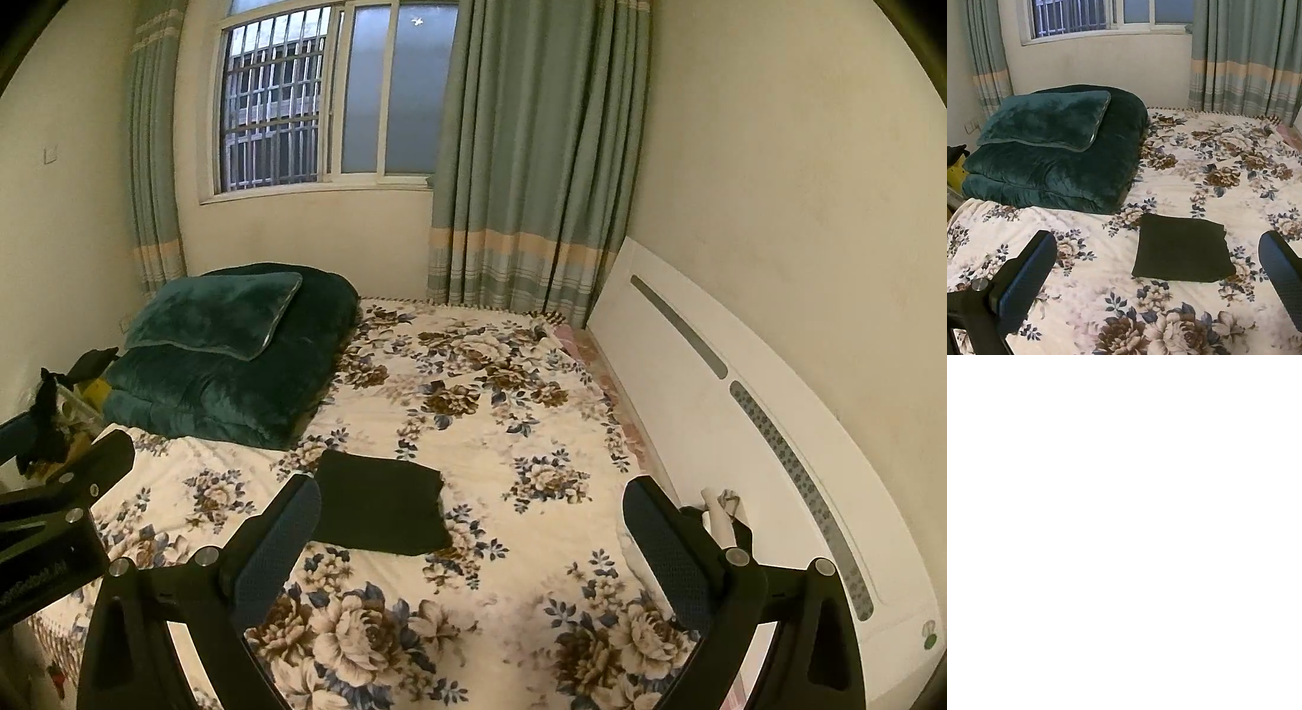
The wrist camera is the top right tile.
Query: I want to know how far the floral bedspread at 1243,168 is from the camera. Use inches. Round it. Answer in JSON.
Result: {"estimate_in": 41}
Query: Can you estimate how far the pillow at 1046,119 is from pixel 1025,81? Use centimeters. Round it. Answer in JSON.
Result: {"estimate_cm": 110}
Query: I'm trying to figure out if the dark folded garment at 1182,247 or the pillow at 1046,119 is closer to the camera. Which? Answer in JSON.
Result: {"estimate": "dark folded garment"}
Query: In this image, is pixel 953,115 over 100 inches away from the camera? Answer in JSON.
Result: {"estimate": false}
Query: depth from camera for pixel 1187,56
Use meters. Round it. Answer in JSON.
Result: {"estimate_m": 1.50}
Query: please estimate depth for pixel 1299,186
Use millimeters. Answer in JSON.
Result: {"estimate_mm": 913}
